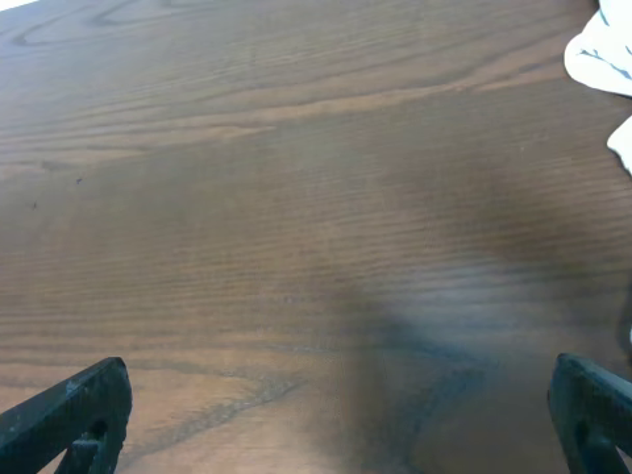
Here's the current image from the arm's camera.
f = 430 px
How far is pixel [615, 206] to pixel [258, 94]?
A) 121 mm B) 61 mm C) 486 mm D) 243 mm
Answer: D
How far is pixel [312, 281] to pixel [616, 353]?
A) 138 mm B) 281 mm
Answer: A
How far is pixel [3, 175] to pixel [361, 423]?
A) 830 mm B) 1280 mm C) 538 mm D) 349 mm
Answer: D
